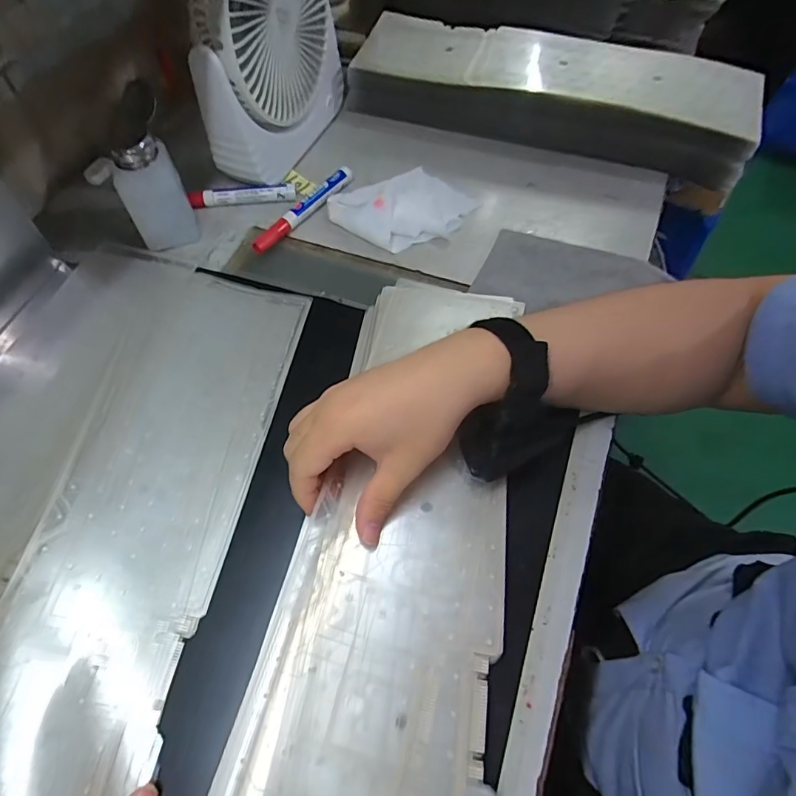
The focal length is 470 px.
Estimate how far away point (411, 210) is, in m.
0.46
